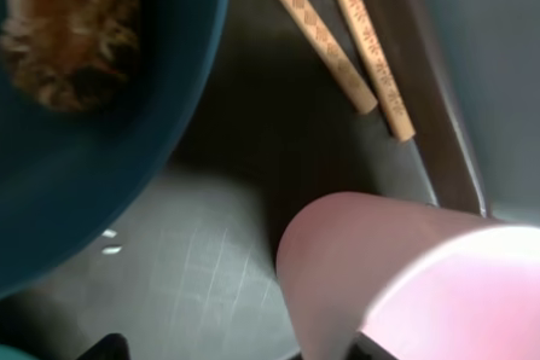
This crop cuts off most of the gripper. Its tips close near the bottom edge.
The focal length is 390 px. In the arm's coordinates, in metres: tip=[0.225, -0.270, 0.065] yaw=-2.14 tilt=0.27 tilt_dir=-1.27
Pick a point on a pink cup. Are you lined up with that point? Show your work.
Pink cup: at (381, 263)
Spot straight below the gripper: (202, 255)
Offset right in the picture ≈ 0.034 m
Offset up in the picture ≈ 0.023 m, ignoring height (the point only appears below the landing spot because of the viewpoint)
Picture right, in the arm's axes = (cos(yaw), sin(yaw)) = (cos(-2.14), sin(-2.14)) = (-0.539, -0.842)
Picture up, in the arm's axes = (-sin(yaw), cos(yaw)) = (0.842, -0.539)
Move = offset right · picture right + offset up · picture up = 0.034 · (-0.539, -0.842) + 0.023 · (0.842, -0.539) = (0.001, -0.041) m
Target = tip + move = (0.225, -0.270) + (0.001, -0.041) = (0.226, -0.311) m
Distance to move = √(0.001² + (-0.041)²) = 0.041 m
Lined up (within 0.02 m)? 0.041 ≥ 0.02, so no
